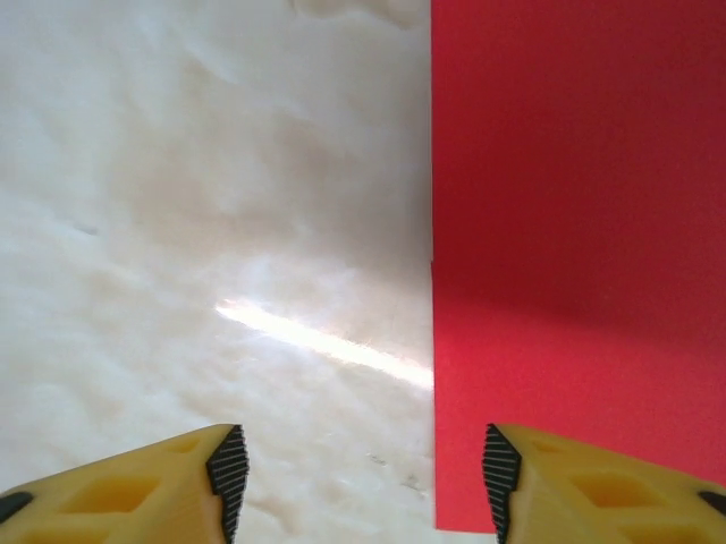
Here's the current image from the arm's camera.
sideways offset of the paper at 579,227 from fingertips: 0.062 m right
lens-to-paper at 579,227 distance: 0.128 m
